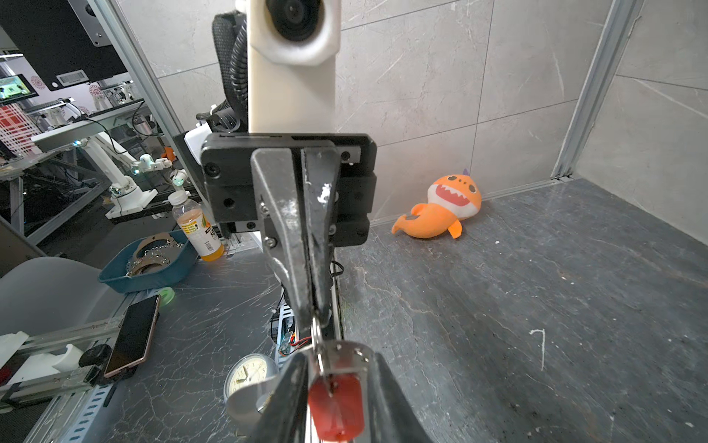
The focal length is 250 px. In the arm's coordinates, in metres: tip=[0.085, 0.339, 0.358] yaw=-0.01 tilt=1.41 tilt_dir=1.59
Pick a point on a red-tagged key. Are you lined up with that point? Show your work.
Red-tagged key: at (334, 407)
Where the gripper would land if lowered straight down: below the picture
Offset right in the picture ≈ -0.001 m
Offset up in the picture ≈ -0.012 m, ignoring height (the point only appears above the landing spot because of the viewpoint)
Picture right, in the arm's axes = (cos(yaw), sin(yaw)) = (cos(-0.01), sin(-0.01)) = (1.000, -0.010)
Picture up, in the arm's axes = (-sin(yaw), cos(yaw)) = (0.010, 1.000)
Move = offset right * picture right + offset up * picture up = -0.001 * (1.000, -0.010) + (-0.012) * (0.010, 1.000) = (-0.001, -0.012) m
Goal = tip + move = (0.085, 0.339) + (-0.001, -0.012) = (0.084, 0.327) m
Distance to move = sqrt((-0.001)^2 + (-0.012)^2) = 0.012 m
Lined up (within 0.02 m)? 0.012 < 0.02, so yes
